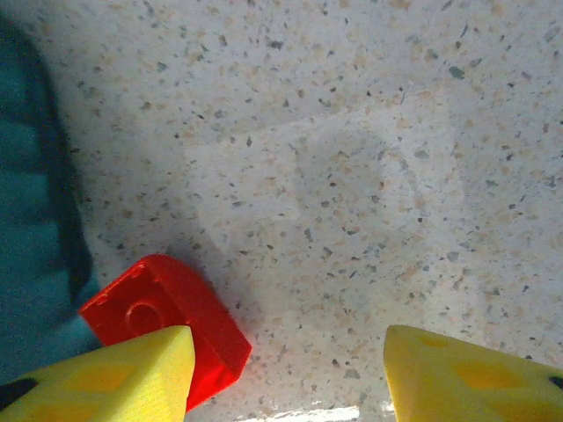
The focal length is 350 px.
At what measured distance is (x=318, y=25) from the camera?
109 mm

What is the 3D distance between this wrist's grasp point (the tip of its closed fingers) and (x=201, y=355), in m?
0.032

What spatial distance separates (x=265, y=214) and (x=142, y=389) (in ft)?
0.227

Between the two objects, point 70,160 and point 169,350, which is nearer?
point 169,350

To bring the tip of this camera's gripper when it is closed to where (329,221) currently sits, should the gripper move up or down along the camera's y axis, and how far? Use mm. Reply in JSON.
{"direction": "up", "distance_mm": 32}

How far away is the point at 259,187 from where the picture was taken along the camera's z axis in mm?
119

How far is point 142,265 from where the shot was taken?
0.105m

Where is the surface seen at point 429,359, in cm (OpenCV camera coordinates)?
(3.0, 3.0, 7.0)

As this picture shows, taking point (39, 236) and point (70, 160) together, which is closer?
point (39, 236)

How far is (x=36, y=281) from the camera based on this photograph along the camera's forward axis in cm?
9.9

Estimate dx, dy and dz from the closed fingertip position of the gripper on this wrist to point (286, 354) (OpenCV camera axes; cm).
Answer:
(0.0, 1.7, 3.4)

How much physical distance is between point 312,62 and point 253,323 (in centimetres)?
9.3

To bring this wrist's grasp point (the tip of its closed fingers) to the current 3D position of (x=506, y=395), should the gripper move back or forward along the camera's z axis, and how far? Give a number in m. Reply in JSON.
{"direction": "back", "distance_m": 0.035}

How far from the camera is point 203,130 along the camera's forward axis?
0.120 meters

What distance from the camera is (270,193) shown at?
119mm

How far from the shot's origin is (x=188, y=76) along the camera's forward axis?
11.8 centimetres

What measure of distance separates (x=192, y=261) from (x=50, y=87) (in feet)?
0.273

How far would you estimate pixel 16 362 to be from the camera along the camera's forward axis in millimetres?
87

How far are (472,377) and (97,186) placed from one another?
13.2cm

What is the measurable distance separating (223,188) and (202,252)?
0.082 ft

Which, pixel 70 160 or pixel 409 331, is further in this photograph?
pixel 70 160

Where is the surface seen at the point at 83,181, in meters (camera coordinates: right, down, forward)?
(-0.076, -0.013, 0.130)

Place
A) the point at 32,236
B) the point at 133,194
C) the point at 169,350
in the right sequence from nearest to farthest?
the point at 169,350, the point at 32,236, the point at 133,194

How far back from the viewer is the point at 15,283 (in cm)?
9.1

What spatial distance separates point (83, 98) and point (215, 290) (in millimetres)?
86

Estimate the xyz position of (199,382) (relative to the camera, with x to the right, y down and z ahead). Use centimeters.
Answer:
(-2.6, 5.3, 10.8)

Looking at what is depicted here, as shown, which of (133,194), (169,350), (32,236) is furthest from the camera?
(133,194)
